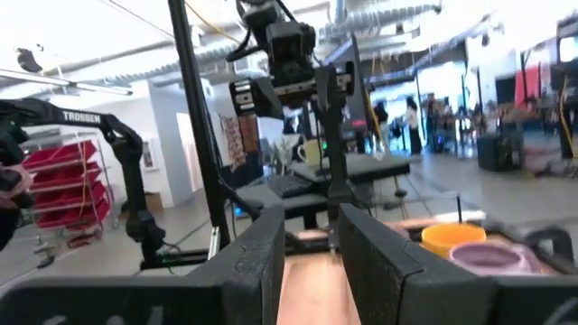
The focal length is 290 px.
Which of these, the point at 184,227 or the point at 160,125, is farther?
the point at 160,125

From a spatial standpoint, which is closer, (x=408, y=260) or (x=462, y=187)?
(x=408, y=260)

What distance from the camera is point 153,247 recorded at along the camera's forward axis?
2.868 ft

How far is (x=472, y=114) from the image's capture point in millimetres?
5141

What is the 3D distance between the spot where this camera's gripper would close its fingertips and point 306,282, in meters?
0.61

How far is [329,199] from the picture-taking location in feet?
2.59

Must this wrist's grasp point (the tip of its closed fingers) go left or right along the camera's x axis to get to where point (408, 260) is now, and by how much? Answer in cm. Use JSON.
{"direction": "right", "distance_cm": 1.7}

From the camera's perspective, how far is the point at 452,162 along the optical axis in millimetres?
5440

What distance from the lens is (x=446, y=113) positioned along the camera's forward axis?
5.42m

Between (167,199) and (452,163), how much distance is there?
522.7 centimetres

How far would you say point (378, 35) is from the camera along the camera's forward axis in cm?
540.7

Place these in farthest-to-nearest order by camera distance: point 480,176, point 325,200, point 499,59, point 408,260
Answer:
point 499,59
point 480,176
point 325,200
point 408,260

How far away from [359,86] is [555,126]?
4.64 metres

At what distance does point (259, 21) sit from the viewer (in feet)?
1.44

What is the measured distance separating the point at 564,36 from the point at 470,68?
4.054ft

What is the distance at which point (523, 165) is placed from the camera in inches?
172.78

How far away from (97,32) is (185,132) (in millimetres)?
2147

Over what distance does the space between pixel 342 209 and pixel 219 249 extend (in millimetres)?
768

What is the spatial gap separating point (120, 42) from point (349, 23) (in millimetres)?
3743

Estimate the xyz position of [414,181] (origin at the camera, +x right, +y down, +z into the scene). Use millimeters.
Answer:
(2151, 252, 4881)

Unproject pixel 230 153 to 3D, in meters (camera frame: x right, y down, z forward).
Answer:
(-1.035, -0.229, 5.709)

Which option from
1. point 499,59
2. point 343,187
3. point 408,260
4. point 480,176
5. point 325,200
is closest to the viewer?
point 408,260

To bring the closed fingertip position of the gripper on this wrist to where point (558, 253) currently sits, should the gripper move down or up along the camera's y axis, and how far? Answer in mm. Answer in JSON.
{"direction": "down", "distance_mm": 168}

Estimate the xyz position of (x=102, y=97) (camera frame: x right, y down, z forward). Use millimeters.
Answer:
(-3205, -1213, 5164)

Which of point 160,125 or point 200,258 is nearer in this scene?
point 200,258

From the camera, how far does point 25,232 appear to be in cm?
474.0

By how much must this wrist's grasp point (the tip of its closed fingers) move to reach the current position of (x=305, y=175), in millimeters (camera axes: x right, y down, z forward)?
(83, 24, 1188)
